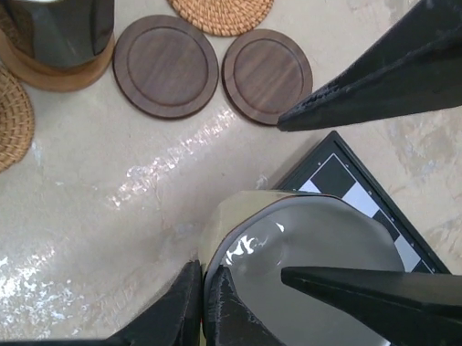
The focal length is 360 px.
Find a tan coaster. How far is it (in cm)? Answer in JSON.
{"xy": [220, 14], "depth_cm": 31.7}
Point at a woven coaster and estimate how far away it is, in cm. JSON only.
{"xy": [7, 142], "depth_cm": 26.8}
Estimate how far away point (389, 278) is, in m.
0.12
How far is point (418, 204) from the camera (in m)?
0.38
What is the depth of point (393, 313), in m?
0.10
